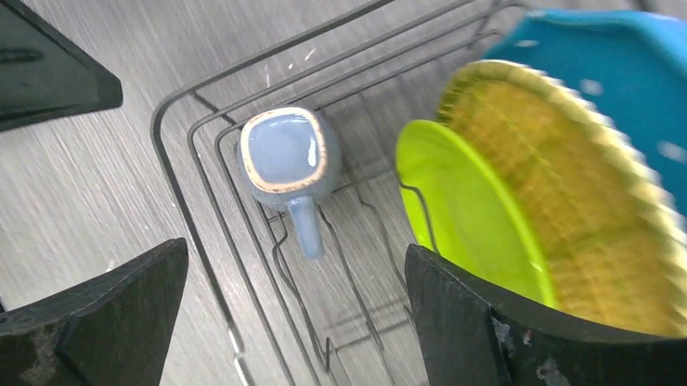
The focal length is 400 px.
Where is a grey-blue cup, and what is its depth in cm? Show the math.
Position in the image: (284, 152)
Edge pixels: (239, 168), (334, 189)
Size in pixels = √((334 - 239)² + (189 - 168)²) = 97 px
Real size ≈ 5.2 cm
Depth = focal length × real size / size in pixels = 400 × 5.2 / 97 = 21.4 cm
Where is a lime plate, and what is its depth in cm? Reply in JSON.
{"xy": [462, 214], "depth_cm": 22.5}
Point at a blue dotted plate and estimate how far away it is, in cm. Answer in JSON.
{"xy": [612, 65], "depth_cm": 16.2}
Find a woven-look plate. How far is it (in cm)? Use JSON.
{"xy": [575, 195], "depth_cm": 17.7}
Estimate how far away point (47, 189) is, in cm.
33.8
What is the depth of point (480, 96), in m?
0.212
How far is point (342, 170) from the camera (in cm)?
31.5
